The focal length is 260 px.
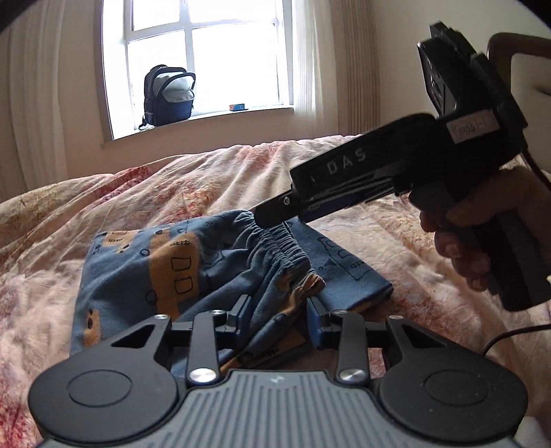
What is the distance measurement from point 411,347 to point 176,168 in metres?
0.45

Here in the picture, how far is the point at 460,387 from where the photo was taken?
4.6 centimetres

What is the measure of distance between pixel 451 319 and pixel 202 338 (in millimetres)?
180

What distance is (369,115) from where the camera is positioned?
1551mm

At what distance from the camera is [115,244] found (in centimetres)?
20.3

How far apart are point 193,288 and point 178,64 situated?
2.33m

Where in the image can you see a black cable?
[508, 333]

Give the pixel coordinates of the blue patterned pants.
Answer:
[179,268]

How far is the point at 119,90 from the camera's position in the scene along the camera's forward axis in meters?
1.39

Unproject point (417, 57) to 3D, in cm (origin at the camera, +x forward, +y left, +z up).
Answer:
(104.7, -81.0, 105.1)

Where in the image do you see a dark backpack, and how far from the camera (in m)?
(168,96), 1.345 m

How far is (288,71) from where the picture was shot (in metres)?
1.88

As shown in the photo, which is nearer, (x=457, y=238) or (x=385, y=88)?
(x=457, y=238)

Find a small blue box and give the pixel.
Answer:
(237, 107)

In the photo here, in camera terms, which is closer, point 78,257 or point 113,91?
point 78,257

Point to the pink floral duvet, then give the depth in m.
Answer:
(103,200), 0.333 m

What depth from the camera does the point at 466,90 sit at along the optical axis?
0.294 feet

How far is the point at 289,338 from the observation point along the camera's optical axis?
0.15 m

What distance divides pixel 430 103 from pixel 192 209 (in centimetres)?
145.5

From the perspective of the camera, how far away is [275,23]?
1760 millimetres

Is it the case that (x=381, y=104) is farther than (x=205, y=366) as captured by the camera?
Yes

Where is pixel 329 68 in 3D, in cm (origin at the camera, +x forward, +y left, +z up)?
(135.5, -32.4, 108.4)
